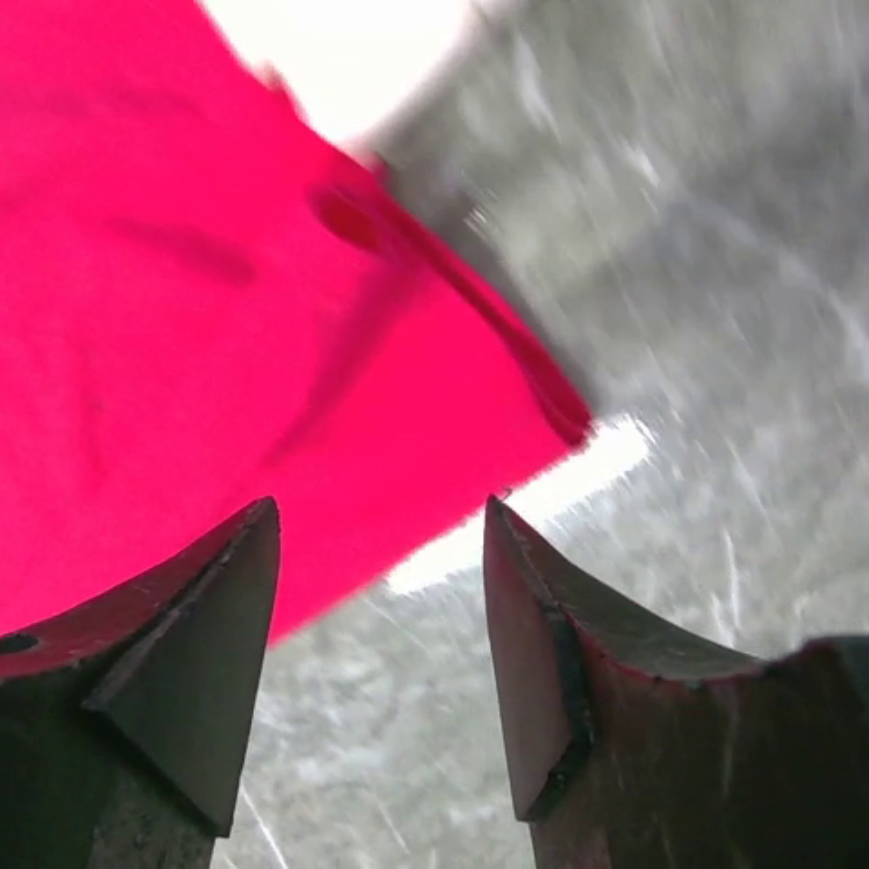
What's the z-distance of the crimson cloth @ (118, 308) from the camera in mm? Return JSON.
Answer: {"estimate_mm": 247}
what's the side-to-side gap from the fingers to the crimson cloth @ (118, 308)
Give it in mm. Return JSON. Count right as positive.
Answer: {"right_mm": -95}
